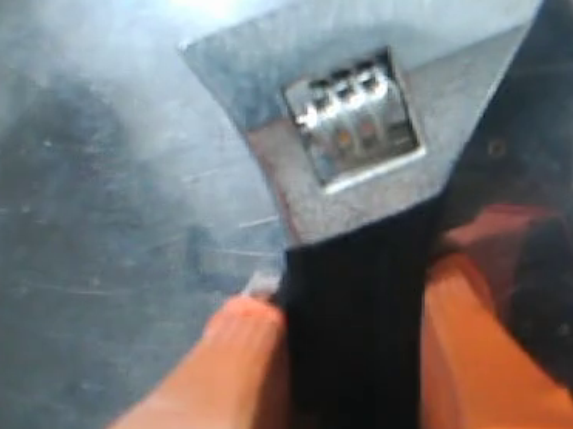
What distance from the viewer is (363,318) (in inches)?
4.31

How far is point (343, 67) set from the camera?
9.8cm

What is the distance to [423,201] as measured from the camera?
4.11 inches

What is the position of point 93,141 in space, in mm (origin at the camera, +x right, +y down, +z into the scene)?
(-33, -13, 135)

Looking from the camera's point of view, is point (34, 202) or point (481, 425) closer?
point (481, 425)

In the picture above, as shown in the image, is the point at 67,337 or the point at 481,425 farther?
the point at 67,337

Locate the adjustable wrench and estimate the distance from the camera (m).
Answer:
(363, 93), 0.099 m

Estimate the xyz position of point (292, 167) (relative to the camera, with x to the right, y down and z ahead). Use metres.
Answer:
(0.001, -0.006, 0.102)

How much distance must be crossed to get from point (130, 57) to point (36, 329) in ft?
0.173

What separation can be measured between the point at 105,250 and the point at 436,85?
68mm

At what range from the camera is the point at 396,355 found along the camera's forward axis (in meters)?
0.111

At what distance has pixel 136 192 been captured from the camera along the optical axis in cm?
13.4

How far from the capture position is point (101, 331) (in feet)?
0.466

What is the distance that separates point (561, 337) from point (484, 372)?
0.038 meters

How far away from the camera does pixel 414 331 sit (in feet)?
0.364

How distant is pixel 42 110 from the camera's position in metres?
0.137

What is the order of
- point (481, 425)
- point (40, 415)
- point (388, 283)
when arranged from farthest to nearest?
point (40, 415), point (388, 283), point (481, 425)
